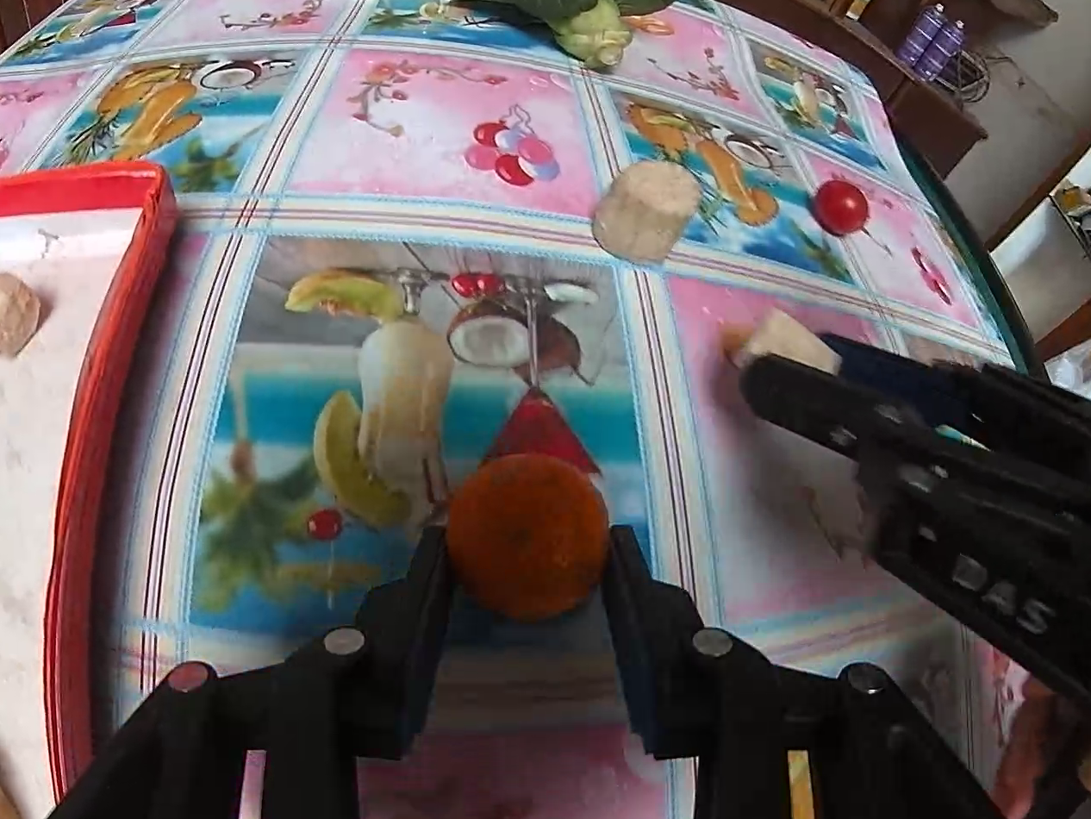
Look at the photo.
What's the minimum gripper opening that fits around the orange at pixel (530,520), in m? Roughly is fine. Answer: Approx. 0.03 meters
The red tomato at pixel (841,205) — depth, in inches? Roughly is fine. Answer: Approx. 9 inches
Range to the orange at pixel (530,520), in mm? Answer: Approx. 99 millimeters
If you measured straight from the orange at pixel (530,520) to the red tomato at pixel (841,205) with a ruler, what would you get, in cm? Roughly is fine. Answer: Approx. 24 centimeters
